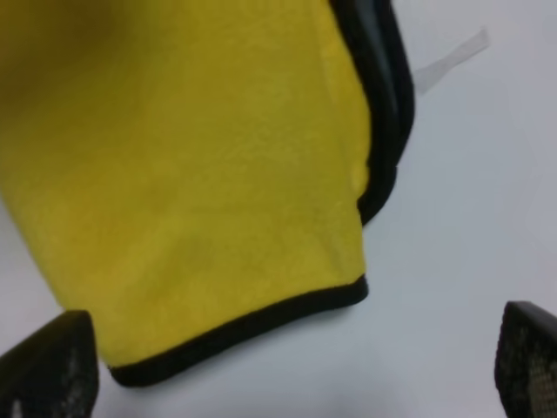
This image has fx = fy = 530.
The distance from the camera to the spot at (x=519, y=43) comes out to 10 inches.
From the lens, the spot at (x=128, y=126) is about 8 inches away.
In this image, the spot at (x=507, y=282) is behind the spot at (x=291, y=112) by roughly 3 inches.
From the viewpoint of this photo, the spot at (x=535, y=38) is 10 inches away.
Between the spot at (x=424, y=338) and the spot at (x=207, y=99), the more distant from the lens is the spot at (x=424, y=338).
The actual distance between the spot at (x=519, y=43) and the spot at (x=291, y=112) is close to 5 inches.
